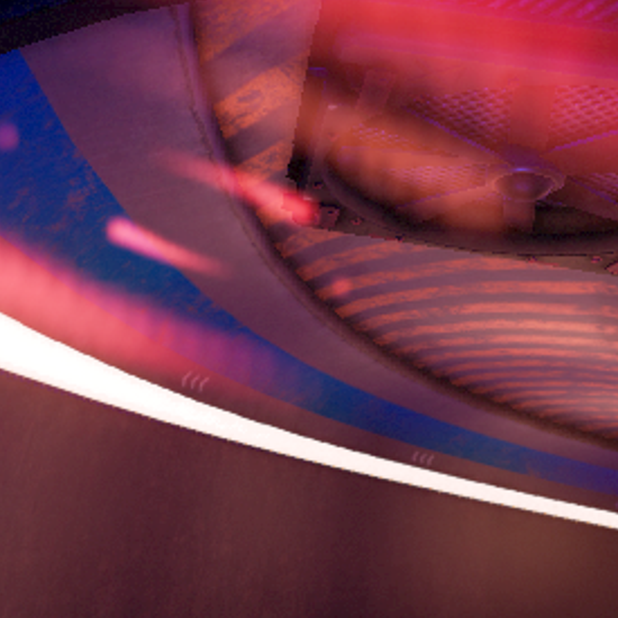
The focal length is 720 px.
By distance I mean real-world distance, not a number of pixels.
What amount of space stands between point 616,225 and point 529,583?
98.4ft

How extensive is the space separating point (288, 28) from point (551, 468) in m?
33.5

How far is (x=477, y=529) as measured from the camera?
35610 mm

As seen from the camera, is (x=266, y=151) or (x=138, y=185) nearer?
(x=138, y=185)

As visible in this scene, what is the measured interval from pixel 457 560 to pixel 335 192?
90.4 feet

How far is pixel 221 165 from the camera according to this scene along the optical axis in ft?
34.6

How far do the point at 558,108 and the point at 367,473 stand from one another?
23803 millimetres

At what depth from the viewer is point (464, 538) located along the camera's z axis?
34915 millimetres

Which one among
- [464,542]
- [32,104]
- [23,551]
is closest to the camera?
[32,104]

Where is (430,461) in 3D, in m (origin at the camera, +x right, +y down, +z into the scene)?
(4.84, 6.25, 32.79)

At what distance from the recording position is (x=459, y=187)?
1124cm

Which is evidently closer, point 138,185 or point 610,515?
point 138,185

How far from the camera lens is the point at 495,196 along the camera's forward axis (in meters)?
11.4

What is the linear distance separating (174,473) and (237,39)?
43.6ft

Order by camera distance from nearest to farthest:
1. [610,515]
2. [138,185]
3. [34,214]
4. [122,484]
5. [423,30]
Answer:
[423,30] → [34,214] → [138,185] → [122,484] → [610,515]

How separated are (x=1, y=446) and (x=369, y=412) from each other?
18289 millimetres

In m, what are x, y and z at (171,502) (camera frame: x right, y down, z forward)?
(-3.64, 4.87, 18.89)

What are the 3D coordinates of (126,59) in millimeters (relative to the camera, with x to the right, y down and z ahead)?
(-1940, -2661, 7188)

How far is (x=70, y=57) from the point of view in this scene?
269 inches

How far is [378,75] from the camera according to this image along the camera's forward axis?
7.14 meters

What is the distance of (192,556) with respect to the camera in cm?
2010

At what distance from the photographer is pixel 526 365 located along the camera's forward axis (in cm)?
2610

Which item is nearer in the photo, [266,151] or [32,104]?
[32,104]
